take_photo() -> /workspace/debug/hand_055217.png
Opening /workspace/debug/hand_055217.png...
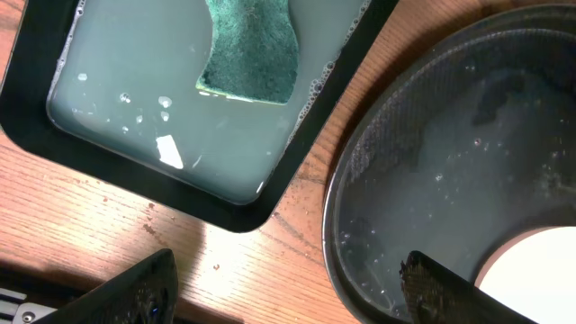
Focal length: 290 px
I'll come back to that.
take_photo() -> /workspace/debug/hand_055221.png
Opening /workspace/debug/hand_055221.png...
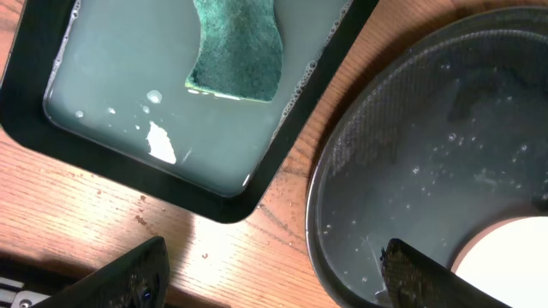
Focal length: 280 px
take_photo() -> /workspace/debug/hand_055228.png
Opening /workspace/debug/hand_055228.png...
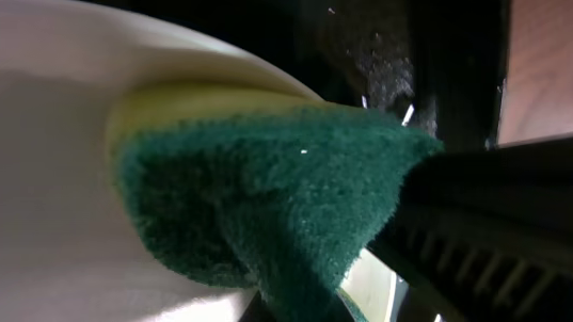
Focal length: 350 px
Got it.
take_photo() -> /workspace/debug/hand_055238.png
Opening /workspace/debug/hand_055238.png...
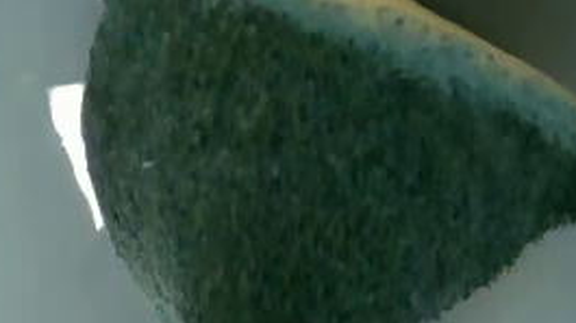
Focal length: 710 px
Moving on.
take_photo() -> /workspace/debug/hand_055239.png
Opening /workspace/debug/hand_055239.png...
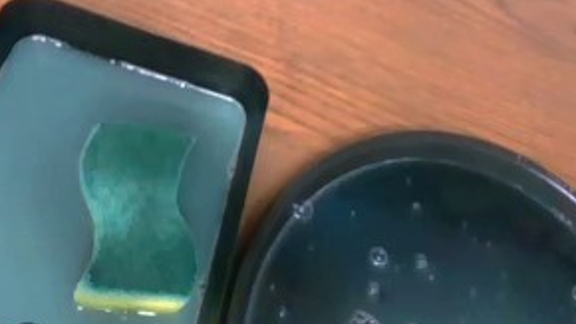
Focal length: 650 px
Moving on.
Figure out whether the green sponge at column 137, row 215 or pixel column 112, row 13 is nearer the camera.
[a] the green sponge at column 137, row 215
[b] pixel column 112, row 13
[a]
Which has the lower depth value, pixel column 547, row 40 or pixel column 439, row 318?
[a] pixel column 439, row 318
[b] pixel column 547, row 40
[a]
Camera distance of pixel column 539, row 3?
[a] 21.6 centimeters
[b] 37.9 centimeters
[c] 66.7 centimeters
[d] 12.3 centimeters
[c]
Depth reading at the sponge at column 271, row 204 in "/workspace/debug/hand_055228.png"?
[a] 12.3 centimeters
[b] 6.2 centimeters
[b]
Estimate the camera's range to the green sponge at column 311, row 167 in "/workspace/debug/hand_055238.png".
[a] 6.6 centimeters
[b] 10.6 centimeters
[a]
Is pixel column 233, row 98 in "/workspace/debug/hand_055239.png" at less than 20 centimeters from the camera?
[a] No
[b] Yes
[a]
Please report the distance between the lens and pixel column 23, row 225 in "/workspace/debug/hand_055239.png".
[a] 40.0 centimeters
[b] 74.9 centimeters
[a]
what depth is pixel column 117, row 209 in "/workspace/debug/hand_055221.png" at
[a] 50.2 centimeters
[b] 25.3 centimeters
[b]
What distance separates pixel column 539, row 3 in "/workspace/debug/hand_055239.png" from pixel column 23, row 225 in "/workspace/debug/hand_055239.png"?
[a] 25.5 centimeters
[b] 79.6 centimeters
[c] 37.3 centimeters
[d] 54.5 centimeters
[d]
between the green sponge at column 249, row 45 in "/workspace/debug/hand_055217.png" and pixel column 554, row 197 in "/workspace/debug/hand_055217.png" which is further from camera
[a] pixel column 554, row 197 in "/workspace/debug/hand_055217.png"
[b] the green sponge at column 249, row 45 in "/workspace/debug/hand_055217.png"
[a]
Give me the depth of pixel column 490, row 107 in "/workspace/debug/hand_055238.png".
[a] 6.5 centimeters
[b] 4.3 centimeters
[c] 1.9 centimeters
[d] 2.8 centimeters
[a]
